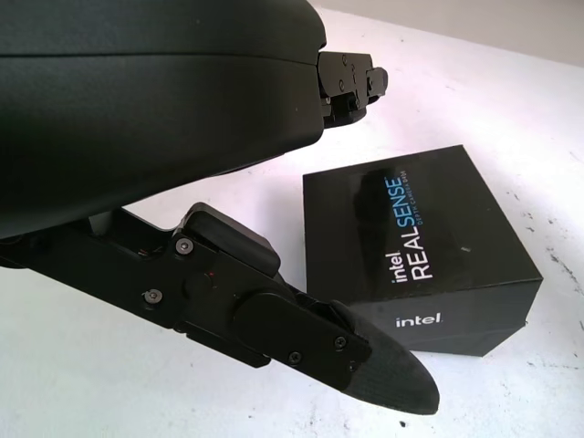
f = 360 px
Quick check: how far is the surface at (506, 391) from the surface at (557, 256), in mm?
164
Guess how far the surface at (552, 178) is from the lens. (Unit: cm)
38.5
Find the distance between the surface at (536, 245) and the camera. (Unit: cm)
30.9
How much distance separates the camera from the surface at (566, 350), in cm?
23.2
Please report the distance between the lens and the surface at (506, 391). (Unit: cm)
20.0
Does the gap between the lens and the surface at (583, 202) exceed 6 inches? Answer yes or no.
Yes.
